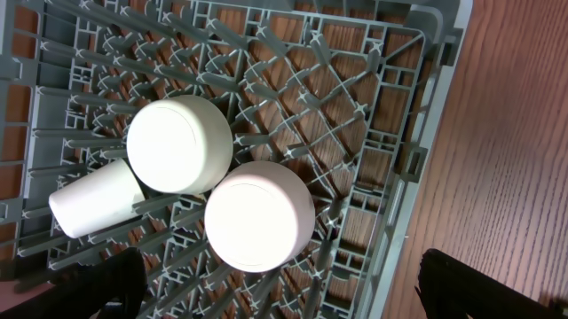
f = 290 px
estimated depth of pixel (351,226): 34.4 cm
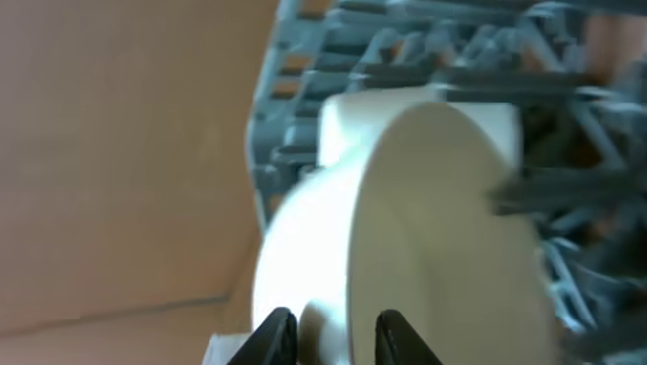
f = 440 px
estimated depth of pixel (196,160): 61.6 cm
